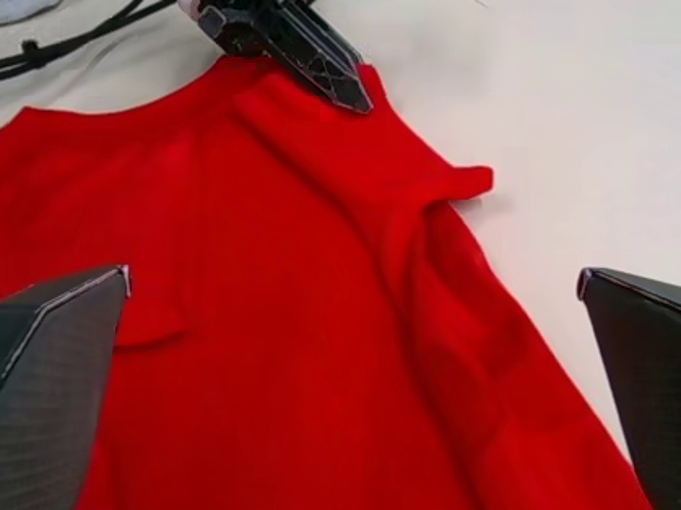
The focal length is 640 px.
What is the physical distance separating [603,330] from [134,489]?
15.8 centimetres

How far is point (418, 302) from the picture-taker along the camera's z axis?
0.801ft

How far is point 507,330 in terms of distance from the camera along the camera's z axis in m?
0.235

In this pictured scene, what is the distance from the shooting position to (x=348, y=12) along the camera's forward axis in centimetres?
44.4

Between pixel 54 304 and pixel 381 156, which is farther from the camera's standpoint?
pixel 381 156

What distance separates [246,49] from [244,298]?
172mm

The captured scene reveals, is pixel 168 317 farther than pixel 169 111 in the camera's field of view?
No

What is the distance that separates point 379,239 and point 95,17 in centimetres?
30.9

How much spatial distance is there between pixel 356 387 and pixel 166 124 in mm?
191

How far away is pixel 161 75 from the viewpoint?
1.261 ft

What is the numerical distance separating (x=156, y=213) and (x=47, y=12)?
266 mm

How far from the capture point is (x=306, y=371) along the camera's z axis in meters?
0.229

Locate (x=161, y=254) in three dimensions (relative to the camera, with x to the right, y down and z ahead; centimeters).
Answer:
(-7.6, 0.0, 26.9)

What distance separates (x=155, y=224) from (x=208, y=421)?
0.103 metres

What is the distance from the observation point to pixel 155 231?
27.9cm

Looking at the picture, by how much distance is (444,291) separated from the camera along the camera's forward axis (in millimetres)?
251

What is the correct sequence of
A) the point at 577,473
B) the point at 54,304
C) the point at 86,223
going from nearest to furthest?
the point at 54,304
the point at 577,473
the point at 86,223

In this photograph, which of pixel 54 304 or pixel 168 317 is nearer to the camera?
pixel 54 304

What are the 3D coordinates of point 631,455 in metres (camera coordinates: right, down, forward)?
(0.040, 0.028, 0.090)

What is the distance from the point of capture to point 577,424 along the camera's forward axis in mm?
207

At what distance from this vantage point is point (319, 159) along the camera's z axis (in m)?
0.306

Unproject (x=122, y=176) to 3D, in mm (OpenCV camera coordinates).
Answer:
(-106, -38, 307)

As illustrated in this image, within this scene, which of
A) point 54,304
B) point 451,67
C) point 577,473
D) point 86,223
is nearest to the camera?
point 54,304
